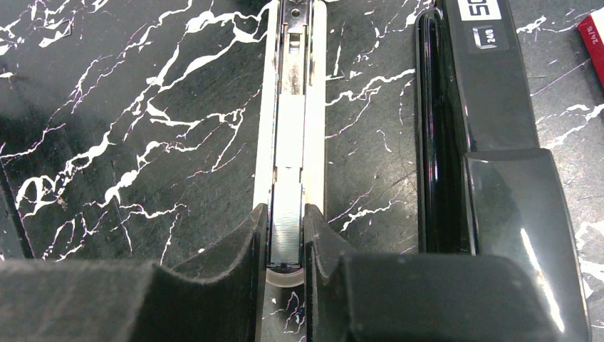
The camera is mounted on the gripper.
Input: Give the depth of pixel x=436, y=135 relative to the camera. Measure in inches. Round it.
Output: I'd estimate 6 inches.
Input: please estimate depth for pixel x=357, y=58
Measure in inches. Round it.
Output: About 7 inches from the camera.
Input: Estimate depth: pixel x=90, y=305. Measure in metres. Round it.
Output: About 0.03 metres.
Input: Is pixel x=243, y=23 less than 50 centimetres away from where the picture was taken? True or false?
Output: True.
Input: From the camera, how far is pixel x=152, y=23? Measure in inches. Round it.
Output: Its depth is about 8 inches.
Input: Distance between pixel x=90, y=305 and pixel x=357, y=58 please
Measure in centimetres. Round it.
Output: ~17 centimetres
